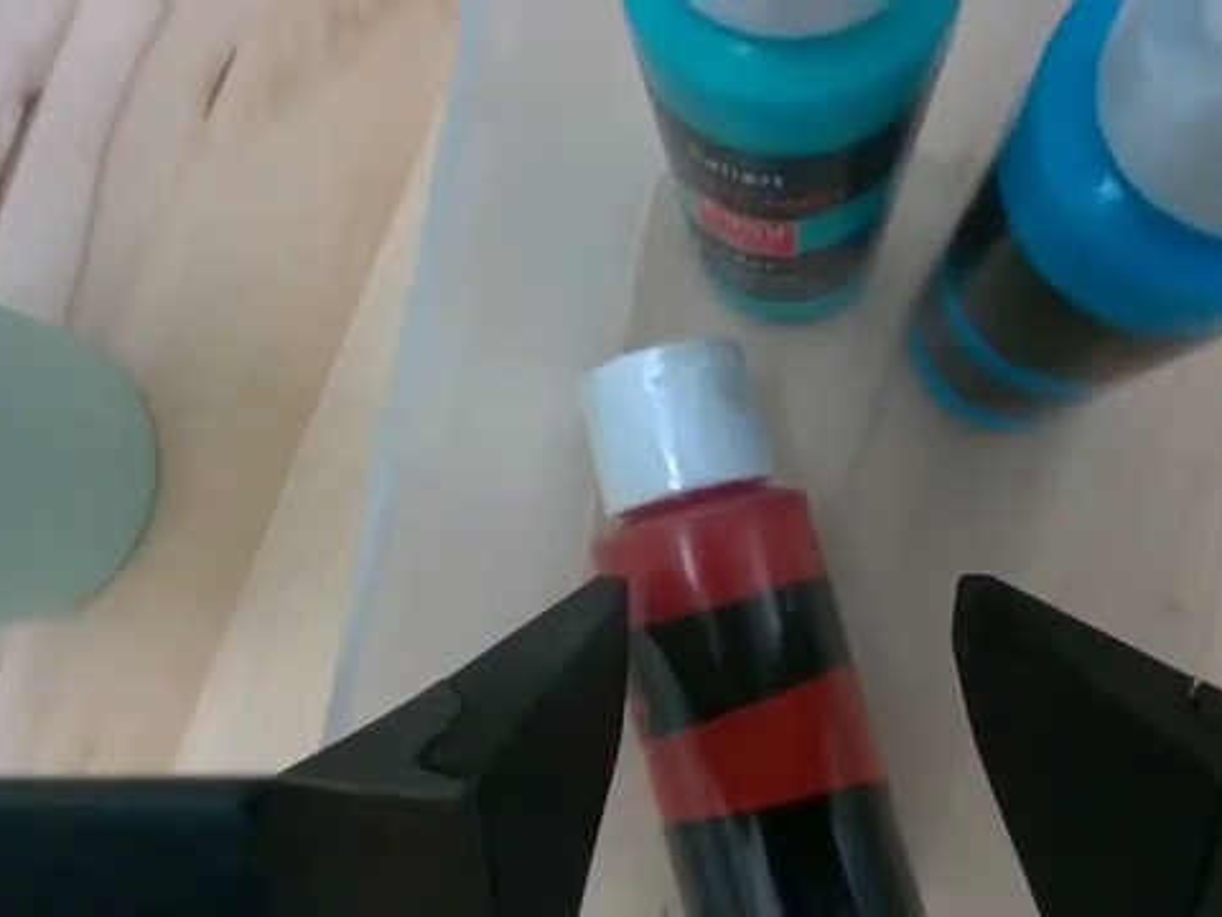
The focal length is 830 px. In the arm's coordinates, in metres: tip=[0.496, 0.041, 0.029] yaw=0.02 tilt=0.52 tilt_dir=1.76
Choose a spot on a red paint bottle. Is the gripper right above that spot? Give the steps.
Red paint bottle: at (721, 668)
Spot straight below the gripper: (807, 609)
Offset right in the image ≈ -0.011 m
Offset up in the image ≈ -0.008 m
Image right, in the arm's axes = (cos(yaw), sin(yaw)) = (cos(0.02), sin(0.02)) = (1.000, 0.020)
Image up, in the arm's axes = (-sin(yaw), cos(yaw)) = (-0.020, 1.000)
Move = offset right · image right + offset up · image up = -0.011 · (1.000, 0.020) + (-0.008) · (-0.020, 1.000) = (-0.011, -0.008) m
New position = tip + move = (0.496, 0.041) + (-0.011, -0.008) = (0.485, 0.033) m
Distance to move = √((-0.011)² + (-0.008)²) = 0.014 m
Lined up (within 0.02 m)? 0.014 < 0.02, so yes
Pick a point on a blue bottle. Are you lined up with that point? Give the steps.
Blue bottle: at (1185, 205)
Spot straight below the gripper: (807, 609)
Offset right in the image ≈ 0.031 m
Offset up in the image ≈ 0.031 m
Image right, in the arm's axes = (cos(yaw), sin(yaw)) = (cos(0.02), sin(0.02)) = (1.000, 0.020)
Image up, in the arm's axes = (-sin(yaw), cos(yaw)) = (-0.020, 1.000)
Move = offset right · image right + offset up · image up = 0.031 · (1.000, 0.020) + 0.031 · (-0.020, 1.000) = (0.030, 0.032) m
New position = tip + move = (0.496, 0.041) + (0.030, 0.032) = (0.526, 0.073) m
Distance to move = √(0.030² + 0.032²) = 0.044 m
Lined up (within 0.02 m)? 0.044 ≥ 0.02, so no
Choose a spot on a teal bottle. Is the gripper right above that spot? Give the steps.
Teal bottle: at (777, 128)
Spot straight below the gripper: (807, 609)
Offset right in the image ≈ -0.001 m
Offset up in the image ≈ 0.045 m
Image right, in the arm's axes = (cos(yaw), sin(yaw)) = (cos(0.02), sin(0.02)) = (1.000, 0.020)
Image up, in the arm's axes = (-sin(yaw), cos(yaw)) = (-0.020, 1.000)
Move = offset right · image right + offset up · image up = -0.001 · (1.000, 0.020) + 0.045 · (-0.020, 1.000) = (-0.002, 0.045) m
New position = tip + move = (0.496, 0.041) + (-0.002, 0.045) = (0.494, 0.086) m
Distance to move = √((-0.002)² + 0.045²) = 0.045 m
Lined up (within 0.02 m)? 0.045 ≥ 0.02, so no
